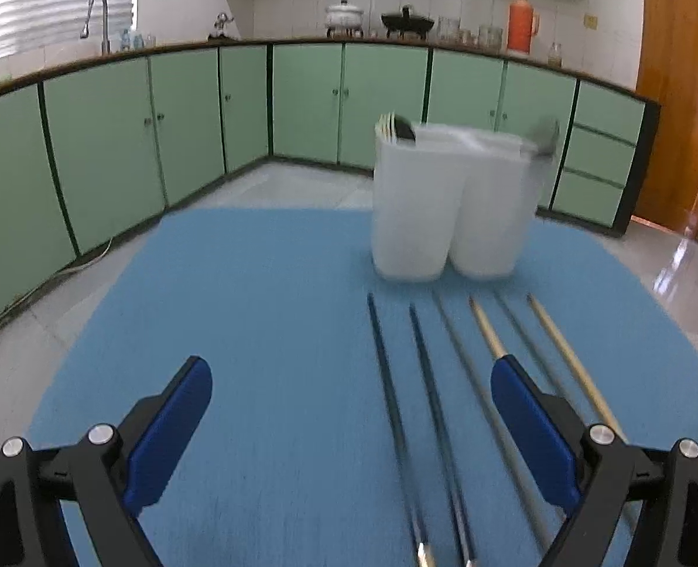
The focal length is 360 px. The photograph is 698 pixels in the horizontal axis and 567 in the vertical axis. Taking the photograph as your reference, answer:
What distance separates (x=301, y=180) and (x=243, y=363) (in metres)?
1.794

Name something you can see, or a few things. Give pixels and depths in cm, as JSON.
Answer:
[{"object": "white two-compartment utensil holder", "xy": [447, 208], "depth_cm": 27.7}, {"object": "blue mat", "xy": [263, 349], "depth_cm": 24.1}]

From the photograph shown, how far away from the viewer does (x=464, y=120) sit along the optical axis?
5.177 ft

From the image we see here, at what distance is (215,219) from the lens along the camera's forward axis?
0.393m

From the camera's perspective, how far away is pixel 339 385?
0.722ft

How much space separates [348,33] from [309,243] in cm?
198.0

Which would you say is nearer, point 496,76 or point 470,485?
point 470,485

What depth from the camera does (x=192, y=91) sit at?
1363 millimetres

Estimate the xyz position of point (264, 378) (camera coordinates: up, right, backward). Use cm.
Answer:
(-6.1, -5.4, -22.1)

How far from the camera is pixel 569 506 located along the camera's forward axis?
5.4 centimetres

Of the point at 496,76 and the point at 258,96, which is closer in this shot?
the point at 496,76

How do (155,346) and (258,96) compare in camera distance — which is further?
(258,96)

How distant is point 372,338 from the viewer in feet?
0.837

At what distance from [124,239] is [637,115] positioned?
7.987 feet

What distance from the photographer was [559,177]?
1.525 m

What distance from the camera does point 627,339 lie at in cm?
25.0

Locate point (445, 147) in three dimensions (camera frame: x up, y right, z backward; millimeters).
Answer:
(100, 71, -245)

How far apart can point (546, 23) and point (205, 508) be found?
8.090 ft
